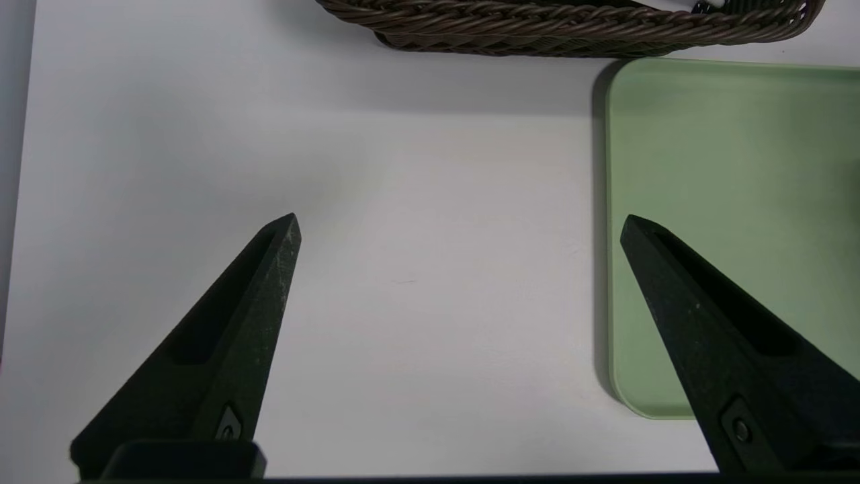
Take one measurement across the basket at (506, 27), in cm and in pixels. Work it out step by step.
Real size ≈ 24.7 cm
Edges: (370, 28), (806, 28)
Apparent size = 806 - 370 = 436 px
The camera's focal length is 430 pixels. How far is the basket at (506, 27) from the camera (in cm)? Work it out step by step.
Depth = focal length · real size / apparent size = 430 · 24.7 / 436 = 24.4 cm
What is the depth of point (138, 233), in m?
0.31
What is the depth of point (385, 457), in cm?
30.2
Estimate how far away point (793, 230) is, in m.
0.33
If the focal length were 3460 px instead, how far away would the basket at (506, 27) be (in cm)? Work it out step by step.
Depth = focal length · real size / apparent size = 3460 · 24.7 / 436 = 196.0 cm
